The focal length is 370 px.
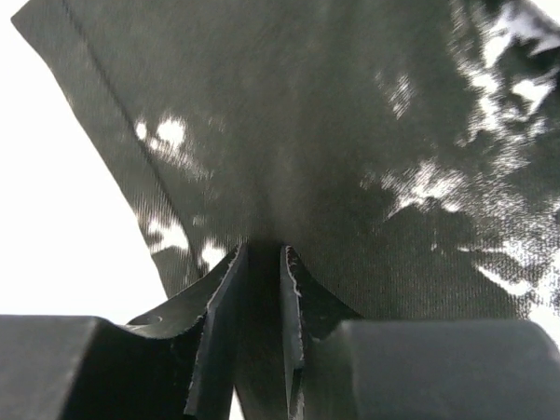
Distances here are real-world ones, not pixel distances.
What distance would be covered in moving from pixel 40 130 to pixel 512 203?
22.6 cm

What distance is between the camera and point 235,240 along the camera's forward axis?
0.506 feet

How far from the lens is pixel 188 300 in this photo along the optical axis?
89 millimetres

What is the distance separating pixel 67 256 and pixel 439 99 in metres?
0.192

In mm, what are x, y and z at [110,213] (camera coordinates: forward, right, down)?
(183, -85, 2)

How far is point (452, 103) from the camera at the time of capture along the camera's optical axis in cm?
12.6

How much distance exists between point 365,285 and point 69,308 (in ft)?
0.511

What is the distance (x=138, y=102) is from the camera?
0.562ft

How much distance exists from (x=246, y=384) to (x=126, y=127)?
129 millimetres

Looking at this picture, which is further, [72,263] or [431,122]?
[72,263]

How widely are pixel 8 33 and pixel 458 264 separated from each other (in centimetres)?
25.8

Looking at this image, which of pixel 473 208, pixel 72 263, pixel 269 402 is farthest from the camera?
pixel 72 263

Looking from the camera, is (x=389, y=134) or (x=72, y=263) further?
(x=72, y=263)

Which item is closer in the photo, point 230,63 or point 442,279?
point 442,279

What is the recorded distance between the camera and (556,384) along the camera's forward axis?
1.21 inches

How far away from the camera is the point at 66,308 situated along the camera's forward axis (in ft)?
0.628

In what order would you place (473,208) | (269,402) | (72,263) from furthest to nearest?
1. (72,263)
2. (269,402)
3. (473,208)

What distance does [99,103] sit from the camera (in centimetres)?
18.3

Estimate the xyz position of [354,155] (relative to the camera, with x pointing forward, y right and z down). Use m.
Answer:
(0.140, 0.028, -0.021)

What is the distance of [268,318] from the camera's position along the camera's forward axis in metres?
0.148

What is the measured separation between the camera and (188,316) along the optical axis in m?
0.078

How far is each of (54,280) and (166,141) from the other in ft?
0.337

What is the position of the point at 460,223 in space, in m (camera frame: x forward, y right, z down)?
(0.123, 0.061, 0.004)
